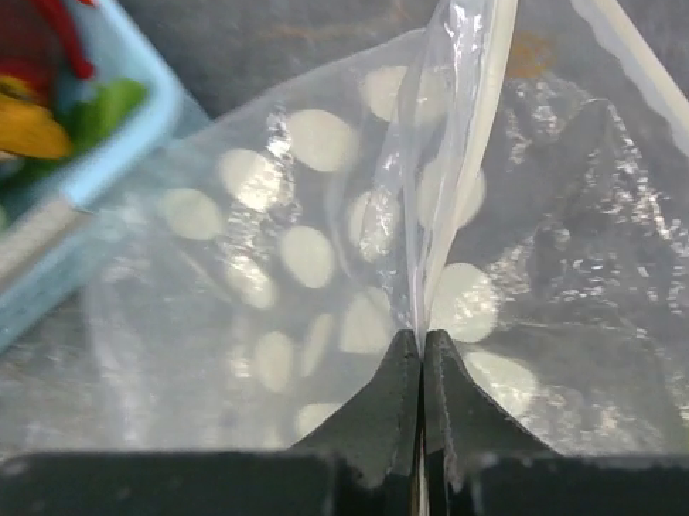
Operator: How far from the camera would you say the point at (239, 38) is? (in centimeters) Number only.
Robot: 35.5
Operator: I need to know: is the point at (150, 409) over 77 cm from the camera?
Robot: no
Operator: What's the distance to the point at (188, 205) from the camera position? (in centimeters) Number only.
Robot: 32.7
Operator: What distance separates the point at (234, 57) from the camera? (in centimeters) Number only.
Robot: 35.4
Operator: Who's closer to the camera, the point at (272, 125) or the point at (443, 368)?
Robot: point at (443, 368)
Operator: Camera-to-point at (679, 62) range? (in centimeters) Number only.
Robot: 29.6
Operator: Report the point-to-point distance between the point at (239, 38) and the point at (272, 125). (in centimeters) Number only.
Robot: 6.3
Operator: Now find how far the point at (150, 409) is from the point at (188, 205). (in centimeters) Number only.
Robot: 10.9
